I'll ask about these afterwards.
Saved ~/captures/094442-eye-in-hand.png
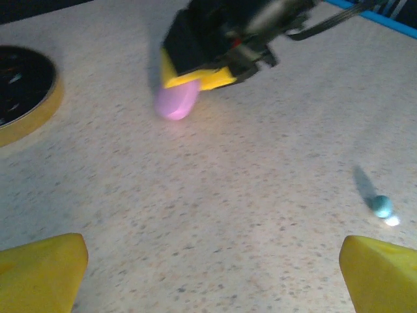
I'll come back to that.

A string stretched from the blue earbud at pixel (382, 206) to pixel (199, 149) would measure 17.9 centimetres.
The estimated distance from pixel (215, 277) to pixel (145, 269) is 5.3 centimetres.
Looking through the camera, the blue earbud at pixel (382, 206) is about 22.7 centimetres away.
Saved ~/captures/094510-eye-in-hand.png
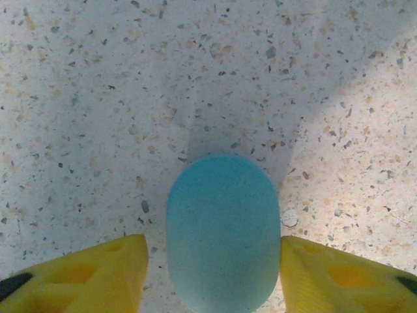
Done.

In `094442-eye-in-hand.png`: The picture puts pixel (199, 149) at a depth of 26.4 centimetres.
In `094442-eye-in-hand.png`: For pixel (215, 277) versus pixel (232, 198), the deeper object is pixel (232, 198).
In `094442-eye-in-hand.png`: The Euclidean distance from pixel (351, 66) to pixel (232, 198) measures 30.6 centimetres.
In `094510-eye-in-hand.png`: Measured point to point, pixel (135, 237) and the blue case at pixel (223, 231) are 3.0 centimetres apart.
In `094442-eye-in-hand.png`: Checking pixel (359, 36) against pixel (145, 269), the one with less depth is pixel (145, 269).
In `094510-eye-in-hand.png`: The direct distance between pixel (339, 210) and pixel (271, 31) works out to 8.2 centimetres.
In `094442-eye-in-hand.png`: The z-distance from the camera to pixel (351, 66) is 38.5 centimetres.
